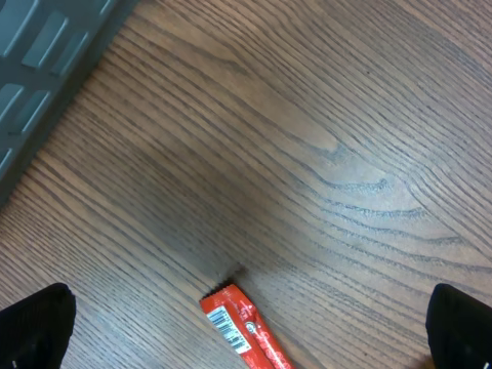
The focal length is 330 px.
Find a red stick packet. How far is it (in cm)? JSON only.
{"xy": [230, 309], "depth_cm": 21.7}
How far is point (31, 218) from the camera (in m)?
0.228
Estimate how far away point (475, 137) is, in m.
0.214
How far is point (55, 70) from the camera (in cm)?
17.6
